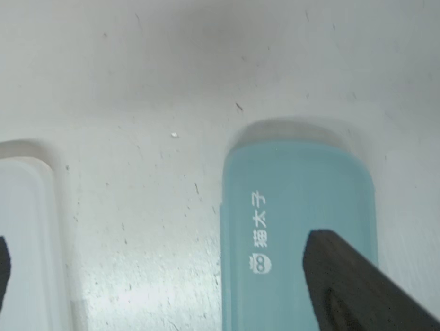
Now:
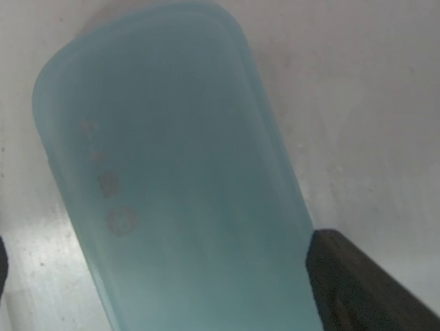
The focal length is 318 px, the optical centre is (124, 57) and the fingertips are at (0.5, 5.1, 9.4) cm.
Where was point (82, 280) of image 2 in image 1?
[121, 296]
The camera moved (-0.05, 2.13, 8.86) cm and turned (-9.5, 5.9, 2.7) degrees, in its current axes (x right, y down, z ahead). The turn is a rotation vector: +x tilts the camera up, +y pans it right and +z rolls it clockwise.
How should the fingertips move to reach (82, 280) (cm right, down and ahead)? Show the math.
Same point in image 1: (121, 296)
Lens distortion: small, but non-square pixels can throw off triangulation
Depth by eye: about 12.5 cm
Right of the camera: about -1.7 cm
Down from the camera: about 8.1 cm
From the fingertips = (right, down, depth) - fingertips = (-1.7, 8.1, 12.5) - (0.5, 5.1, 9.4) = (-2.2, 3.0, 3.1) cm
If I closed now, would that point be between the fingertips? no
